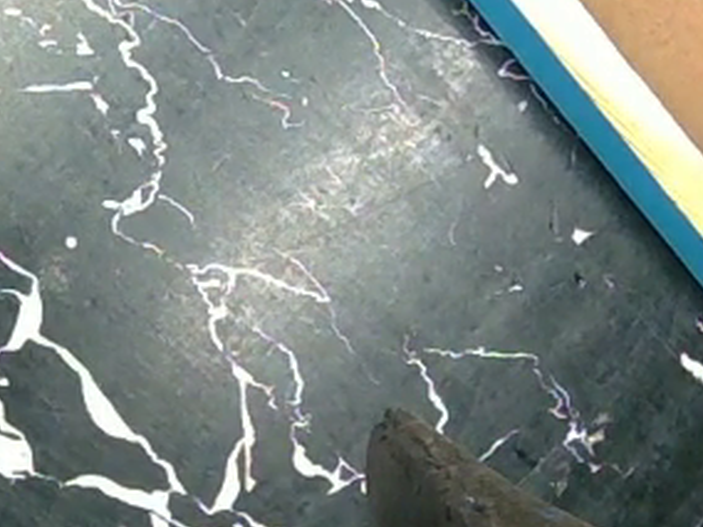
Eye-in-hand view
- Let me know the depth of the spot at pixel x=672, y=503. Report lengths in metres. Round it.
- 0.35 metres.
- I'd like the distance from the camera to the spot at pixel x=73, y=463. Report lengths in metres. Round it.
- 0.29 metres.
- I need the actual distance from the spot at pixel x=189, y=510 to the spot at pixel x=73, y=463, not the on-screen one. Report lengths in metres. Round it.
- 0.04 metres.
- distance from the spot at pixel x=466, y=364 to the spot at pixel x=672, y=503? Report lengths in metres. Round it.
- 0.09 metres.
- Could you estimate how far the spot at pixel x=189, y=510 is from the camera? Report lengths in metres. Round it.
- 0.30 metres.
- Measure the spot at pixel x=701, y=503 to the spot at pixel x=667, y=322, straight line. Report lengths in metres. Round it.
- 0.06 metres.
